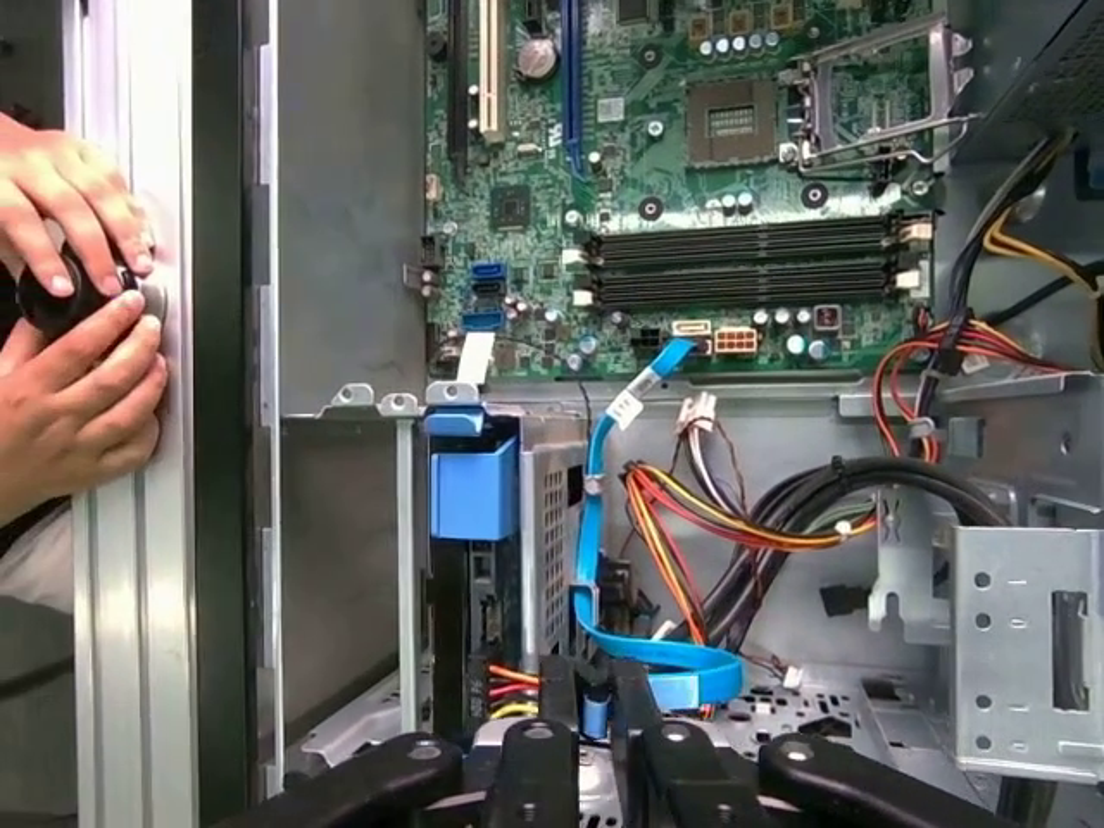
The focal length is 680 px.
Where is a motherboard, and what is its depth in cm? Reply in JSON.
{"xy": [639, 188], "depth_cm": 33.2}
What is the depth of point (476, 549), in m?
0.210
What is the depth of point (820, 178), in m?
0.309
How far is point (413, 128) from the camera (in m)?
0.353
